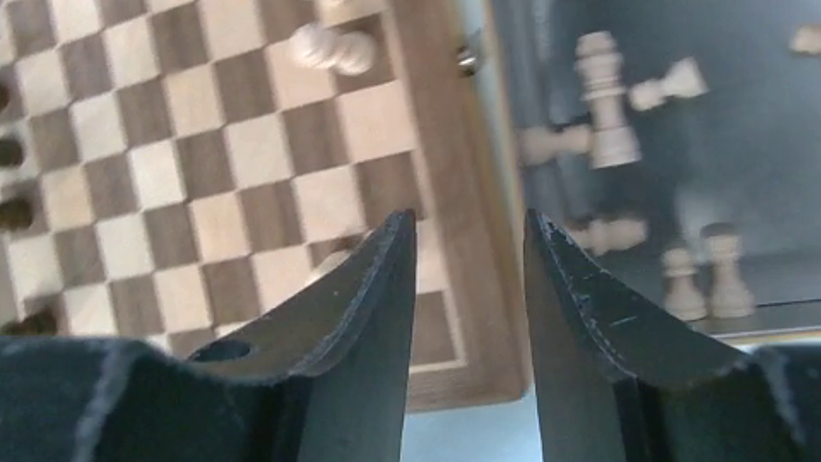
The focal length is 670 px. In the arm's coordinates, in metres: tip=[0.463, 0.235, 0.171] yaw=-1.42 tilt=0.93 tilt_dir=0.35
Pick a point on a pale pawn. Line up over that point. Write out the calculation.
Pale pawn: at (681, 82)
Spot straight below the gripper: (558, 190)
Offset right in the picture: about 0.051 m
Offset up in the picture: about 0.044 m
Picture right, in the arm's axes = (cos(yaw), sin(yaw)) = (cos(-1.42), sin(-1.42)) = (0.150, -0.989)
Picture up, in the arm's axes = (-sin(yaw), cos(yaw)) = (0.989, 0.150)
Move = offset right * picture right + offset up * picture up = 0.051 * (0.150, -0.989) + 0.044 * (0.989, 0.150) = (0.051, -0.044) m
Target = tip + move = (0.463, 0.235) + (0.051, -0.044) = (0.514, 0.191) m
Length of the move = sqrt(0.051^2 + (-0.044)^2) = 0.067 m
Lined up to begin with (within 0.02 m)? 0.067 >= 0.02, so no
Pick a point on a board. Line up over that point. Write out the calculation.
Board: at (199, 168)
Spot straight below the gripper: (558, 190)
Offset right in the picture: about -0.167 m
Offset up in the picture: about 0.009 m
Picture right, in the arm's axes = (cos(yaw), sin(yaw)) = (cos(-1.42), sin(-1.42)) = (0.150, -0.989)
Picture up, in the arm's axes = (-sin(yaw), cos(yaw)) = (0.989, 0.150)
Move = offset right * picture right + offset up * picture up = -0.167 * (0.150, -0.989) + 0.009 * (0.989, 0.150) = (-0.016, 0.167) m
Target = tip + move = (0.463, 0.235) + (-0.016, 0.167) = (0.447, 0.402) m
Length of the move = sqrt((-0.016)^2 + 0.167^2) = 0.168 m
Lined up to begin with (within 0.02 m)? 0.168 >= 0.02, so no
